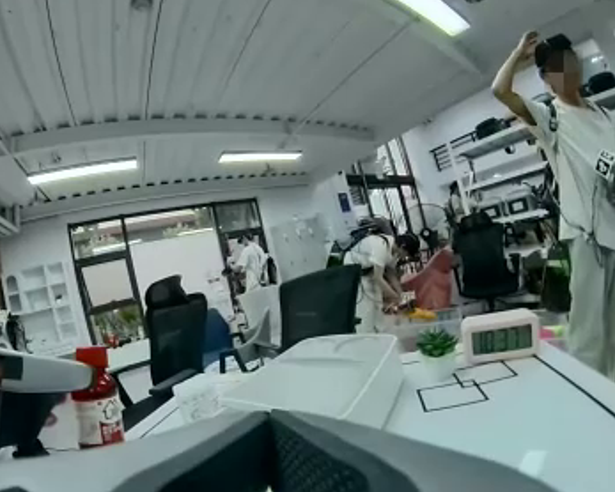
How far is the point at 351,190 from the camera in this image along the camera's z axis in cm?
540.2

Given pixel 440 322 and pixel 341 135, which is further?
pixel 341 135

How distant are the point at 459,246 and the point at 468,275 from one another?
300 mm

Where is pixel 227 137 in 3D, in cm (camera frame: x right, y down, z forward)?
(-90.4, -130.1, 297.9)

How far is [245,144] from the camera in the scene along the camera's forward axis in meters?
3.602

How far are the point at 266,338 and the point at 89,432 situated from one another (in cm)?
150.0

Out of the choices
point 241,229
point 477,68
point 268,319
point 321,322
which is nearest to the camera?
point 321,322

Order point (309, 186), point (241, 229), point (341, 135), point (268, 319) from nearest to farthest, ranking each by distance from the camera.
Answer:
1. point (268, 319)
2. point (341, 135)
3. point (241, 229)
4. point (309, 186)

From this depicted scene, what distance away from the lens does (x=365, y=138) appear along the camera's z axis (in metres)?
4.035

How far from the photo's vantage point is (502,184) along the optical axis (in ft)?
8.847

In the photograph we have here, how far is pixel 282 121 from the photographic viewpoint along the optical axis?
3313 millimetres

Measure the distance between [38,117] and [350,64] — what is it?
3007mm

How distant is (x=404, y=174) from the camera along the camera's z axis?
5.672m

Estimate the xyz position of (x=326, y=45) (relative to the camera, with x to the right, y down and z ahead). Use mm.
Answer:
(220, -1812, 2175)

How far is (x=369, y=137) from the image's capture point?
407.7 cm

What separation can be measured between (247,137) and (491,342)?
3.279 metres

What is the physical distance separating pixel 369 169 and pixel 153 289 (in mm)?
5036

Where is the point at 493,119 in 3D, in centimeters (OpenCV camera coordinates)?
(201.5, -138.5, 255.8)

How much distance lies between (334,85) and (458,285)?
2.461 meters

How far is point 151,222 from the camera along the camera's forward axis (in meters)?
3.832

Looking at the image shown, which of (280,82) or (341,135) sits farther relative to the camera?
(341,135)

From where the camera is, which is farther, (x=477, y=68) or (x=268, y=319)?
(x=477, y=68)

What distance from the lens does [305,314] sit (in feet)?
4.067
